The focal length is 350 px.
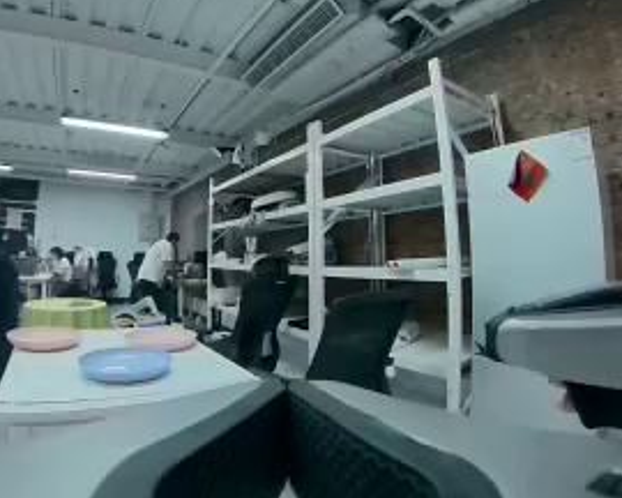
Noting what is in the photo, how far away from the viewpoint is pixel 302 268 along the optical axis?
2.34m

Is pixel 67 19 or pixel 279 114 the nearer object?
pixel 67 19

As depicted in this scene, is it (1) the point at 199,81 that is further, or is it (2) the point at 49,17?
(1) the point at 199,81

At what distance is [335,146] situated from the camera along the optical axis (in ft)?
7.83

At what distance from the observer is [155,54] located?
2.45 metres

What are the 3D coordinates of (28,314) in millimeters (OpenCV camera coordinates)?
(-1881, 497, 1946)

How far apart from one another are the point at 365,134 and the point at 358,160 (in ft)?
1.91

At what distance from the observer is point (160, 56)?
8.125ft

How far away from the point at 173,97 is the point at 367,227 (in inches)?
106.62

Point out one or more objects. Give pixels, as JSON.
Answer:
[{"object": "blue plate", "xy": [125, 365]}]

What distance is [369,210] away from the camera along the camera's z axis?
263.4cm

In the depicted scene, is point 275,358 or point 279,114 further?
point 279,114

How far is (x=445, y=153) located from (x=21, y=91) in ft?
14.65

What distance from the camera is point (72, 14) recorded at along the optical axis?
1986 millimetres

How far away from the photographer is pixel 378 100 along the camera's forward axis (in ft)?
8.68

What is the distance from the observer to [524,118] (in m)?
1.78

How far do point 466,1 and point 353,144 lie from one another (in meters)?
1.17

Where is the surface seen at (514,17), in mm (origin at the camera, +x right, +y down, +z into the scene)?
(1295, -1390, 1716)
